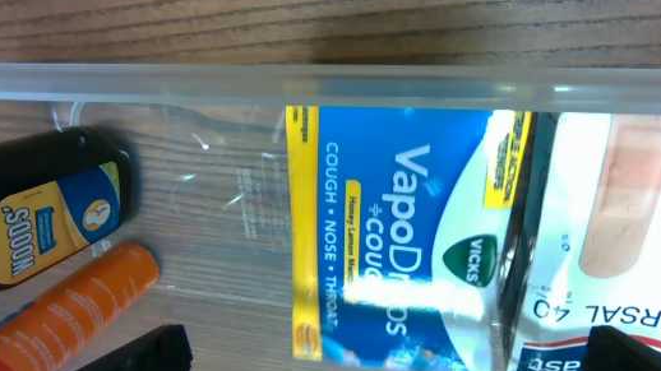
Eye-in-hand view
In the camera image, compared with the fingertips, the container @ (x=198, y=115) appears higher.
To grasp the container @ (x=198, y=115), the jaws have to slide left.
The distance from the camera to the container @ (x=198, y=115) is 18.0 centimeters.
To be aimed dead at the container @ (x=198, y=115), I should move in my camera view up.
